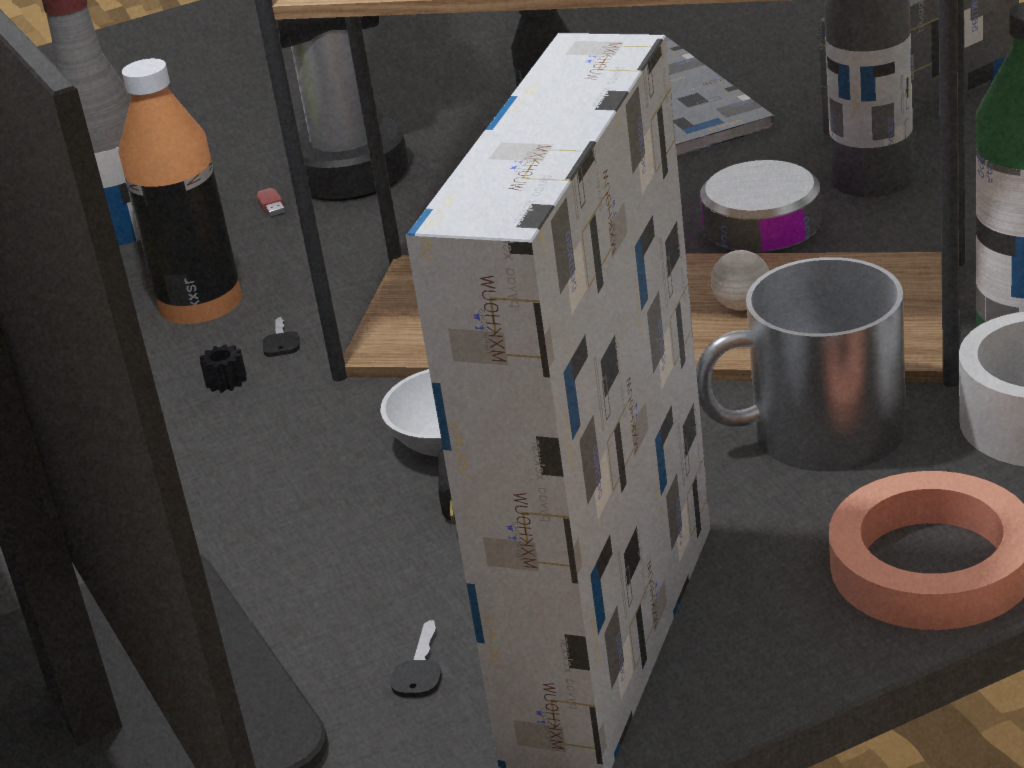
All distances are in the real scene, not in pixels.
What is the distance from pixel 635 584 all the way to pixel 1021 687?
1286 mm

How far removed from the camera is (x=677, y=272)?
103.5 centimetres

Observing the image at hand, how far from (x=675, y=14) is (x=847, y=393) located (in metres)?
0.73

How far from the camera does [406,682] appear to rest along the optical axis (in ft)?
3.48

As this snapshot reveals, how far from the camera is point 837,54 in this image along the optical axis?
1.41m

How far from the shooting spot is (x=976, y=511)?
1.10m

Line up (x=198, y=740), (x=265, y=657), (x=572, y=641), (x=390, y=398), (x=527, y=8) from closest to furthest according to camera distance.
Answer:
(x=198, y=740)
(x=572, y=641)
(x=265, y=657)
(x=527, y=8)
(x=390, y=398)

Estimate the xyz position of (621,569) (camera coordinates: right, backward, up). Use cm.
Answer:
(5.4, -97.9, -9.1)

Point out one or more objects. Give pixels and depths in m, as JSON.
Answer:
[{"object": "mug", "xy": [820, 376], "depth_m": 1.142}, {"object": "key", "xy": [281, 341], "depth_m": 1.380}]

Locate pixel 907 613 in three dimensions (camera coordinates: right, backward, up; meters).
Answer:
(0.208, -1.046, -0.121)

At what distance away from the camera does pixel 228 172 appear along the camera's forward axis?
1.63 metres

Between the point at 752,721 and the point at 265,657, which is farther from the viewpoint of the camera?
the point at 265,657

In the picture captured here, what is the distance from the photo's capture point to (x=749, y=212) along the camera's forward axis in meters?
1.39

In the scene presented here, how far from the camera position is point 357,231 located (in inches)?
59.55

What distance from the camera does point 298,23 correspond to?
4.869 ft

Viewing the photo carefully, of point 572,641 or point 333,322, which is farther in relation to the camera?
point 333,322

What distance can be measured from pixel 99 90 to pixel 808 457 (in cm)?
57.3

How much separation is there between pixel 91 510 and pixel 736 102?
2.820ft
